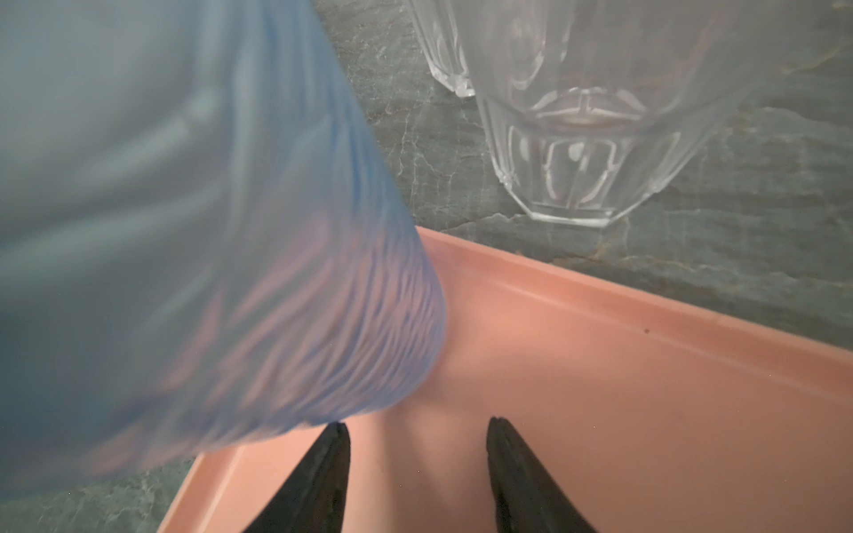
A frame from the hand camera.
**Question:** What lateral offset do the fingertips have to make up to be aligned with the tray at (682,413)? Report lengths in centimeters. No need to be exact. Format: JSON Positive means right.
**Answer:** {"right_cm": 8}

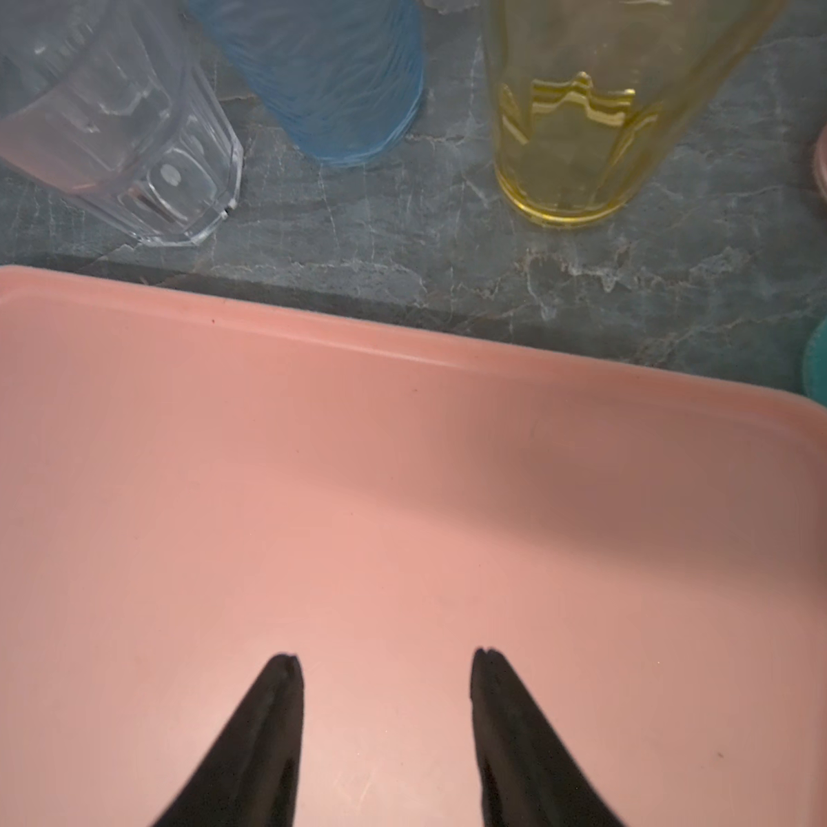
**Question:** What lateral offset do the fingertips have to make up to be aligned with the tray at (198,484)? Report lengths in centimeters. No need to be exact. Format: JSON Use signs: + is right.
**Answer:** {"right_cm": -8}

